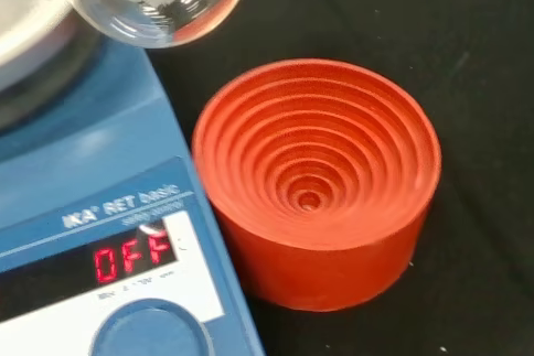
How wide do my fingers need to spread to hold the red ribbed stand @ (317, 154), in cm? 9.0 cm
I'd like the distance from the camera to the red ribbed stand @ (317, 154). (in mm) 288 mm
